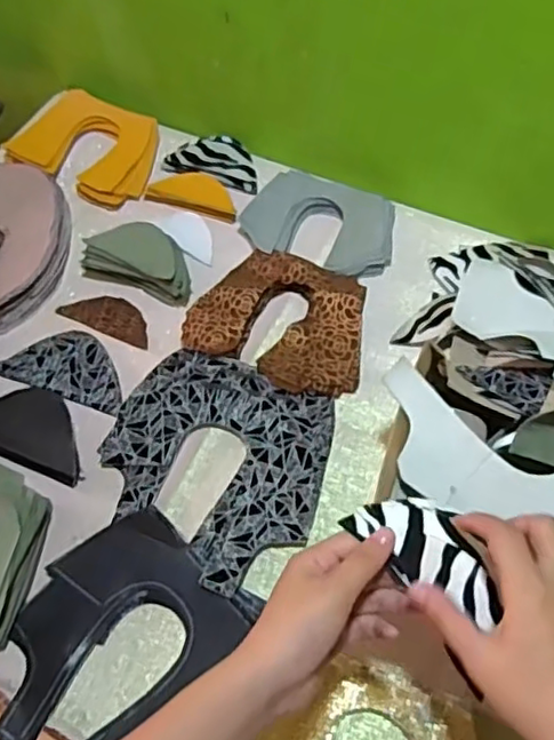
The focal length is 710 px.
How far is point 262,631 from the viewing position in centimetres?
40.6

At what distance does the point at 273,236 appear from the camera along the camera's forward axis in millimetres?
744

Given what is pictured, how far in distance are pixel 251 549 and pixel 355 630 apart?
0.494 feet

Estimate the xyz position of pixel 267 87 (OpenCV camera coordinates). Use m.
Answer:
(-0.010, -0.303, 0.754)

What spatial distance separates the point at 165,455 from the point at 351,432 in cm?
16.9

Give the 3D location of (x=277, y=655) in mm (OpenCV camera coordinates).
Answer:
(0, 155, 390)

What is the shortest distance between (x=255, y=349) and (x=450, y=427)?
0.24 m

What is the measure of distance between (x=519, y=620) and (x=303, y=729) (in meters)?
0.23

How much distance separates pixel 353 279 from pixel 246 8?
0.28 meters

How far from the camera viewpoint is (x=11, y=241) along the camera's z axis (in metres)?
0.73

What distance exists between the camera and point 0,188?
0.74m

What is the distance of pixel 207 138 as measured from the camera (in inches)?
32.31

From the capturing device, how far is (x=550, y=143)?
0.65 m

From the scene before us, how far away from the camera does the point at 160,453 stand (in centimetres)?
63.8

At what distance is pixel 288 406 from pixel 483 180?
309 millimetres

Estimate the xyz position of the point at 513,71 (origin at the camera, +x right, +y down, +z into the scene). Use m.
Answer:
(0.203, -0.257, 0.604)

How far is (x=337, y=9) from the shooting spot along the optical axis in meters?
0.64

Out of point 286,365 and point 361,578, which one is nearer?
point 361,578

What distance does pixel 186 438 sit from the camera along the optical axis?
0.65 meters

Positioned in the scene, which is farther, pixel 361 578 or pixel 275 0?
pixel 275 0
